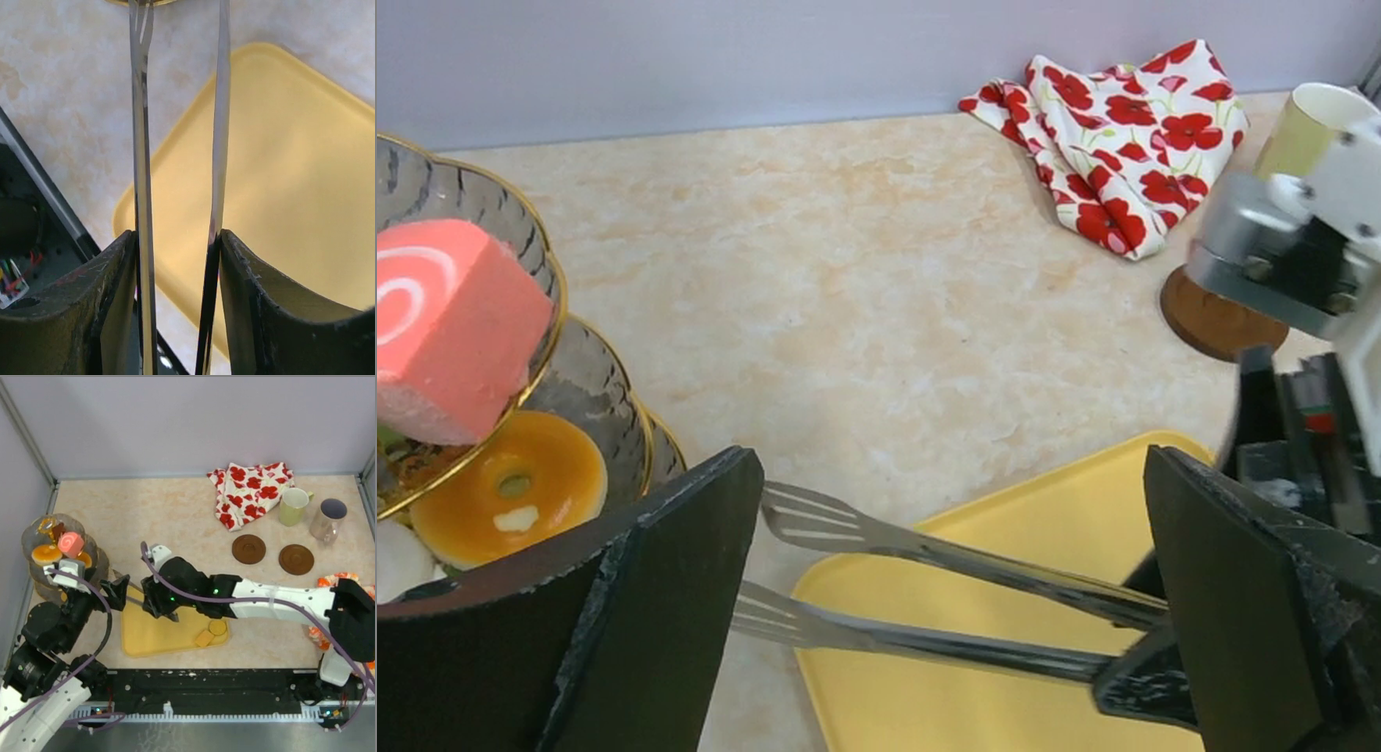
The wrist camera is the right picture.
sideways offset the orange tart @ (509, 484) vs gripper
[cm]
18.1 to the left
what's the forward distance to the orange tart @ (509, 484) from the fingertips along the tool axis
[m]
0.062
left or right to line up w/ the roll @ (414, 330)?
left
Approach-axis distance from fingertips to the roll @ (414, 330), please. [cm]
4.1
